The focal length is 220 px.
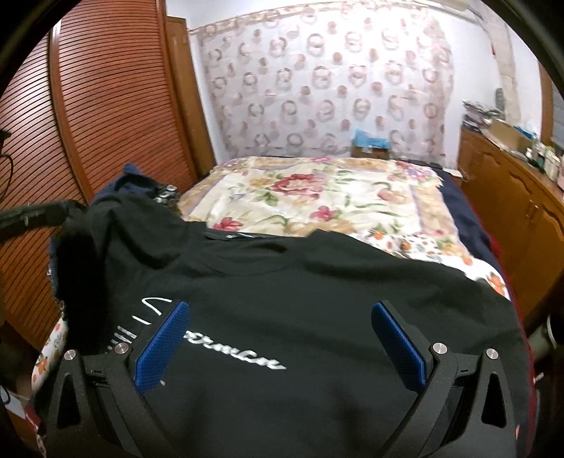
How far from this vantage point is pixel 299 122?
168.4 centimetres

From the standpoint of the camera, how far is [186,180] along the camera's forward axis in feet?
3.92

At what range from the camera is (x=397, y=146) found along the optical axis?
1515 mm

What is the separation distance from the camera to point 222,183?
1.07 metres

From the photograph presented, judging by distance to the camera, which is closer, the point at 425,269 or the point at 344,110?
the point at 425,269

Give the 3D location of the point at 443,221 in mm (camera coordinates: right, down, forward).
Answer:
(610, -71, 658)

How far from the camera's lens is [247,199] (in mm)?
912

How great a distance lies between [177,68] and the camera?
2.920ft

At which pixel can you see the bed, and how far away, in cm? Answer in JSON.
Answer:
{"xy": [317, 190], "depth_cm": 91.3}

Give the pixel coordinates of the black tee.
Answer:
(300, 282)

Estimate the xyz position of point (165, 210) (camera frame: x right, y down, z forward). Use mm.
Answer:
(-213, -52, 353)

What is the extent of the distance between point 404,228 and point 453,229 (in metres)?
0.21

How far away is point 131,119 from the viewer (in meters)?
0.74

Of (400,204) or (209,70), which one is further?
(209,70)

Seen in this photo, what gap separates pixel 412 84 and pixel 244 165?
4.798 feet

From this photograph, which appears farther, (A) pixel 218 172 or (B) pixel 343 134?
(B) pixel 343 134

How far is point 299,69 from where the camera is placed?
4.501 feet

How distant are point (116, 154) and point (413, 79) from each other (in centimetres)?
200.2

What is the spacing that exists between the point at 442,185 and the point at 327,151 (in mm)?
1119
